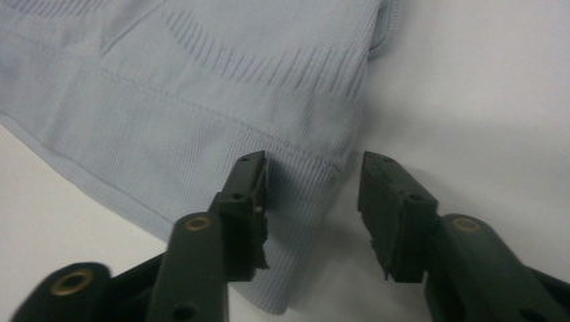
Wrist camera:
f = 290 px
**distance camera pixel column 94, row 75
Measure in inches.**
7.2 inches

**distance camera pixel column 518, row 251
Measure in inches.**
3.8 inches

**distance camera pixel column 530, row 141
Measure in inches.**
4.3 inches

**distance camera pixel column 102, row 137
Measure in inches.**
6.6 inches

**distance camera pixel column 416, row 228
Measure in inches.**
2.7 inches

